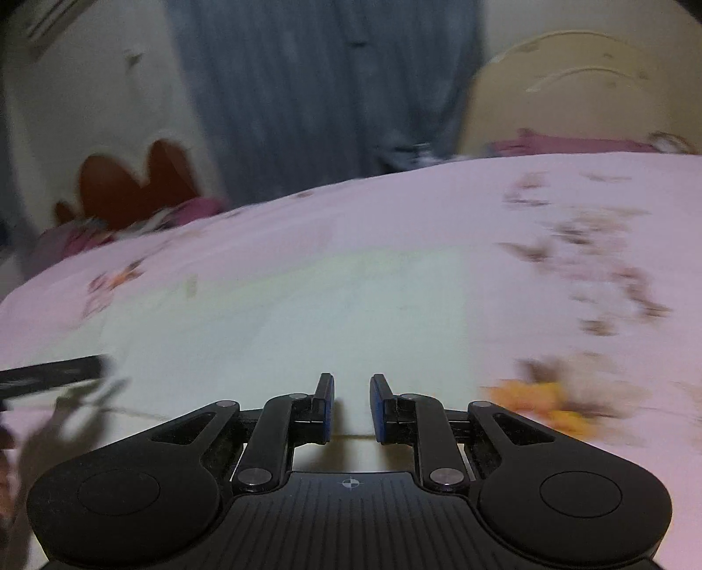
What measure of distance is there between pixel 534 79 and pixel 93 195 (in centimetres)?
251.2

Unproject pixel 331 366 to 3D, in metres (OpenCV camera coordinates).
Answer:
(-0.014, 0.041, 0.207)

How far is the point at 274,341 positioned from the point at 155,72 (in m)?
1.780

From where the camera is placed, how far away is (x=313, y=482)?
5.7cm

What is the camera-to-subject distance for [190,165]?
1416 millimetres

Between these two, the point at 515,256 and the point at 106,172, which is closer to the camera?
the point at 515,256

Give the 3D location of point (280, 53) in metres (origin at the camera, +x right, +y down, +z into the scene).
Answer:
(-0.316, -1.077, 1.078)

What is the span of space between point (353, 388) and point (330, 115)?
1.391 m

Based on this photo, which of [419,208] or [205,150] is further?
[205,150]

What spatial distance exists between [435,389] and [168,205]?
1.833 meters

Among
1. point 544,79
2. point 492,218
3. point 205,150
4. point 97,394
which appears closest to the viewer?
point 97,394

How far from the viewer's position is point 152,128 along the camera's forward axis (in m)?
1.306

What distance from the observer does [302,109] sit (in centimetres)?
125.0

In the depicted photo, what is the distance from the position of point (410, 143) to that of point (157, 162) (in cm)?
130.6

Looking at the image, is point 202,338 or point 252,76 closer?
point 202,338

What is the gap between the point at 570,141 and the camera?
1.166 meters

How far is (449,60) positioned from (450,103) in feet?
0.670

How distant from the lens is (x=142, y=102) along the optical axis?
121.4cm

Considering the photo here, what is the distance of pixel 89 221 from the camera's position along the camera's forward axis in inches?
57.53

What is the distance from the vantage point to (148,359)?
0.253 meters

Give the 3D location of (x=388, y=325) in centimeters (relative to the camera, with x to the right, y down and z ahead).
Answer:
(2.4, 1.5, 22.5)

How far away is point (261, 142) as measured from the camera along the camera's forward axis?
4.378ft

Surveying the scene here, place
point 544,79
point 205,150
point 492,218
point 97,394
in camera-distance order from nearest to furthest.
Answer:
point 97,394 → point 492,218 → point 544,79 → point 205,150
